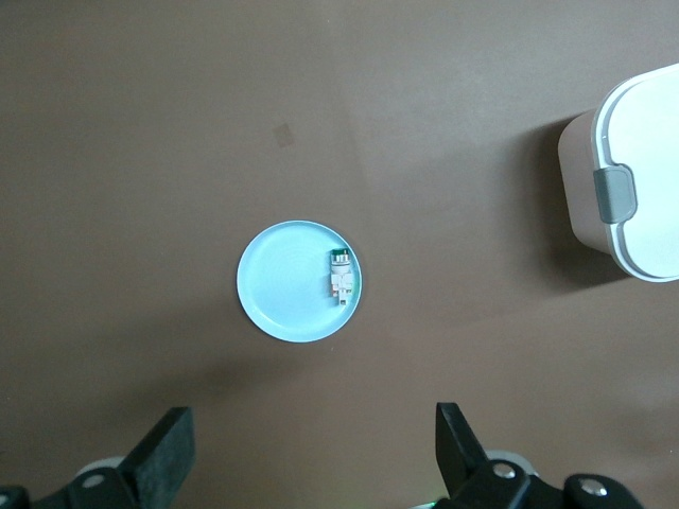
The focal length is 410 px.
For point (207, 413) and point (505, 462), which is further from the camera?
point (207, 413)

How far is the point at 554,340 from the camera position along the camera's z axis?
0.643 metres

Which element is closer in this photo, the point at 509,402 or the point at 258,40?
the point at 258,40

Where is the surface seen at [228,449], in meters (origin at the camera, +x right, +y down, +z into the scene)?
(-0.186, 0.310, 0.666)

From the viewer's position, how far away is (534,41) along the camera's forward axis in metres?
0.576

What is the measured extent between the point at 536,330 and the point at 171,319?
1.862 feet

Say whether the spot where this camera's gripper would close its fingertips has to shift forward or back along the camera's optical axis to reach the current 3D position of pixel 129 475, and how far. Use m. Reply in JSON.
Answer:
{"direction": "back", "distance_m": 0.052}

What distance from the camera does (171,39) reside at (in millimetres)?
570

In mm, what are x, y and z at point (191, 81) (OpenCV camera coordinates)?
(-215, -252, 579)

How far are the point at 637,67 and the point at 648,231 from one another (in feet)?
0.922

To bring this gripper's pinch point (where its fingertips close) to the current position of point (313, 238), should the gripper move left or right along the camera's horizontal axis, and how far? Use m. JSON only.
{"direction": "left", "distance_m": 0.033}

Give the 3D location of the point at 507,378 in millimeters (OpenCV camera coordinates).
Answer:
(262, 190, 652)

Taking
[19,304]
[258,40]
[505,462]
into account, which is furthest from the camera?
[19,304]

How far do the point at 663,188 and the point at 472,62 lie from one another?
0.293m

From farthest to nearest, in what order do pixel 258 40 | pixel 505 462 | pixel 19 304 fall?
pixel 19 304 → pixel 258 40 → pixel 505 462

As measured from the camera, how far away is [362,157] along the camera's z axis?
23.55 inches

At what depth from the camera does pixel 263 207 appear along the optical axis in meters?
0.608

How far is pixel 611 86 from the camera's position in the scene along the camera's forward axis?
586 millimetres

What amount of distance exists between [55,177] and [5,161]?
7.3 centimetres

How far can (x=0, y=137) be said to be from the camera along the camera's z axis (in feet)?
1.931

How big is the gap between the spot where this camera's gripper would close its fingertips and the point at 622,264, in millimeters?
464

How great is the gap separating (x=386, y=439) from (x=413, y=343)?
169 mm

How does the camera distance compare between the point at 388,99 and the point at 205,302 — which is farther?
the point at 205,302

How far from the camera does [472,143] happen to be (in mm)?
597

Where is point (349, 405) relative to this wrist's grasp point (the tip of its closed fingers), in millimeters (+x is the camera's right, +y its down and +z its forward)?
(21, 173, 492)

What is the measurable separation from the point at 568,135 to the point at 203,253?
21.41 inches

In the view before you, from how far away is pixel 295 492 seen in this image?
67.9cm
